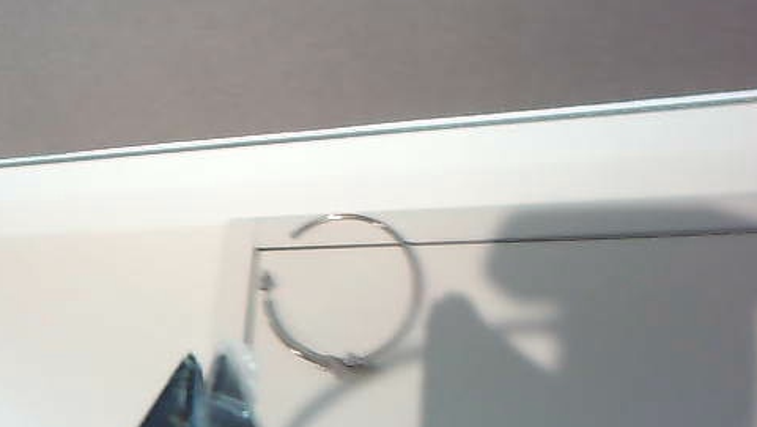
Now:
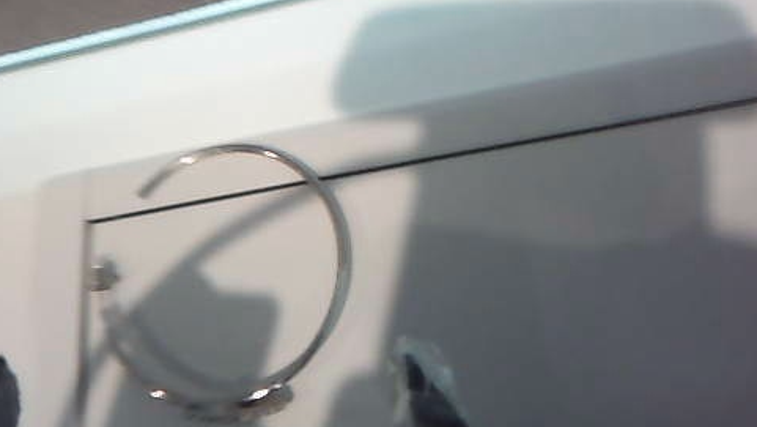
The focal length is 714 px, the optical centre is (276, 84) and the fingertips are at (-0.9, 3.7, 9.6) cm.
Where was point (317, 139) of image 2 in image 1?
[411, 219]
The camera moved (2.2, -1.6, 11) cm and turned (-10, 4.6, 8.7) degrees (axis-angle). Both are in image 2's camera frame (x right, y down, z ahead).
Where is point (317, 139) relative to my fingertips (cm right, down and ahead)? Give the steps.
Same point in image 1: (411, 219)
Lens distortion: small
Without the rotation = (411, 219) rotated by (10, -4.6, -8.7) degrees = (360, 75)
Disparity in y = 75 − 139 = -64 px
Pixels from centre = 75 − 84 = -9 px
Depth = (focal length × move down − pixels from centre × move ahead) ÷ disparity = (714 × (-1.6) − (-9) × 11) ÷ (-64) = (-1142.4 − (-99)) ÷ (-64) = -1043.4 ÷ (-64) = 16.3 cm
Right of the camera = (x − centre x) × depth ÷ focal length = (317 − 276) × 16.3 ÷ 714 = 0.9 cm
Down from the camera = (y − centre y) × depth ÷ focal length = (139 − 84) × 16.3 ÷ 714 = 1.3 cm
Offset = (right, down, depth) − fingertips = (0.9, 1.3, 16.3) − (-0.9, 3.7, 9.6) = (1.8, -2.4, 6.7) cm
Between the fingers? no
